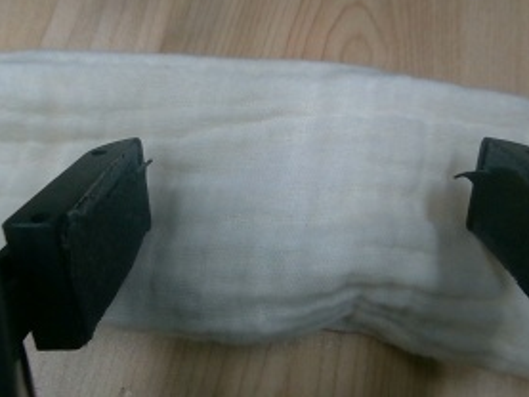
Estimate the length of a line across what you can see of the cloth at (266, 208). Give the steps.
Physical size ≈ 6.6 cm
Edge pixels: (249, 339), (286, 61)
Apparent size = √((286 - 249)² + (339 - 61)²) = 280 px
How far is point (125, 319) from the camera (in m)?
0.10
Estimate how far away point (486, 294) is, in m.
0.09
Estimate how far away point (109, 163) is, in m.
0.07
